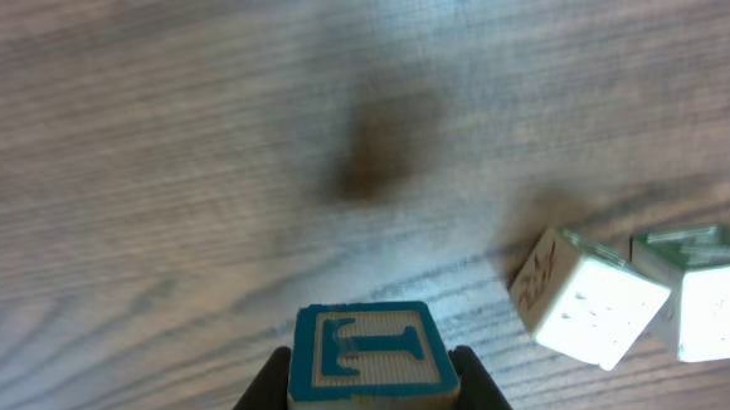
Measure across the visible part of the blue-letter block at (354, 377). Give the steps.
Physical span ≈ 3.2 cm
Opposite edges: (290, 377), (457, 377)
Apparent span = 457 − 290 = 167 px
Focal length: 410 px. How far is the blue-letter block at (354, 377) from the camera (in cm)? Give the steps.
Distance from the camera = focal length × physical span / apparent span = 410 × 3.2 / 167 = 7.9 cm
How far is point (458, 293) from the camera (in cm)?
15.4
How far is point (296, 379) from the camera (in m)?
0.078
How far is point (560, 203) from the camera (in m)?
0.140
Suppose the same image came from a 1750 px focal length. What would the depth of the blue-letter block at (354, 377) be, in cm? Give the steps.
Distance from the camera = focal length × physical span / apparent span = 1750 × 3.2 / 167 = 33.5 cm
